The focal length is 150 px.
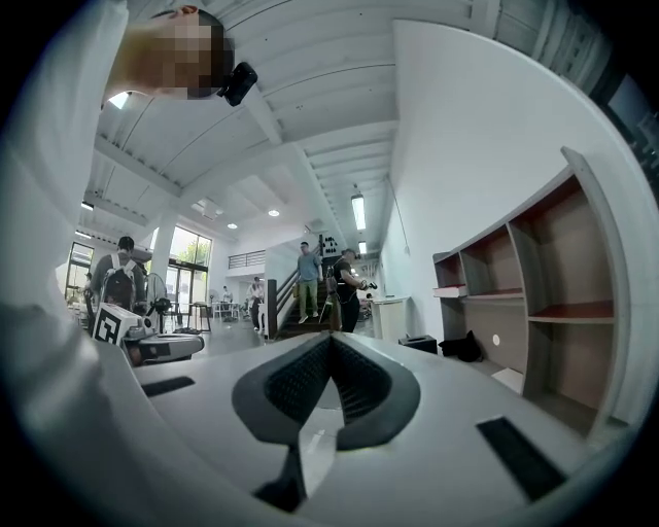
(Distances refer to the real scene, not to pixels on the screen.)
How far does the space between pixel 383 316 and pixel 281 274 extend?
294.7 cm

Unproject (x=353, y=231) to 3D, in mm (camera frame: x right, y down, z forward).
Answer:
(652, -779, 4432)

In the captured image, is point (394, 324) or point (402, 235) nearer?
point (394, 324)

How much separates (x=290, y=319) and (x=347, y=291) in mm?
2224

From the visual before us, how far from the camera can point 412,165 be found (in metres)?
1.266

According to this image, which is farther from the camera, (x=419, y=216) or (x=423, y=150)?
(x=419, y=216)

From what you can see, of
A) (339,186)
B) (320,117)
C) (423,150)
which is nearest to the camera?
(423,150)

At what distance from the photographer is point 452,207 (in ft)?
2.614

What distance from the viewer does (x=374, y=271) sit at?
503.3 centimetres

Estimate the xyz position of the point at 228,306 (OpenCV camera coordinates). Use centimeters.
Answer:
(-354.9, 166.8, 464.5)

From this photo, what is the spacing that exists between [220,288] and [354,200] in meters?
5.327

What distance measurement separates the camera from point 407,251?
1946 millimetres

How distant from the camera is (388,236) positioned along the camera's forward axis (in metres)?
3.269

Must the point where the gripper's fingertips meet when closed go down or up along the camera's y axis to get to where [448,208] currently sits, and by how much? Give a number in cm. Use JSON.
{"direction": "up", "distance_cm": 37.7}

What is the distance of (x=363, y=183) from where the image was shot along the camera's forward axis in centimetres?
246.3

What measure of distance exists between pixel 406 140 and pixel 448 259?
4.037 feet

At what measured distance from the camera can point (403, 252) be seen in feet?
7.458

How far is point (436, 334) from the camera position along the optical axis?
1.206 m

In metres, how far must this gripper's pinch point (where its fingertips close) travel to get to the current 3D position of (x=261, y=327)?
4.125

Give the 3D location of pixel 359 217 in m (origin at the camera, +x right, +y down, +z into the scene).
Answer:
(0.551, -0.775, 2.907)

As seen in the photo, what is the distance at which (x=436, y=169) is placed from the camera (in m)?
0.873

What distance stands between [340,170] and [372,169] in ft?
1.596

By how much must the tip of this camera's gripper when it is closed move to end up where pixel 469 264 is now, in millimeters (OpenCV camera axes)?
(624, -25, 454)

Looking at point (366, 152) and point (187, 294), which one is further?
point (187, 294)

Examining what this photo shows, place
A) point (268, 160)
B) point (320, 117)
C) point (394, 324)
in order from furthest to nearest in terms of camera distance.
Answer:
1. point (394, 324)
2. point (268, 160)
3. point (320, 117)

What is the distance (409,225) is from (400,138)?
1007mm

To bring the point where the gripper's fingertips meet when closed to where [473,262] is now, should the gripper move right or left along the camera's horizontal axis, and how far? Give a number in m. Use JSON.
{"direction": "right", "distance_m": 0.645}
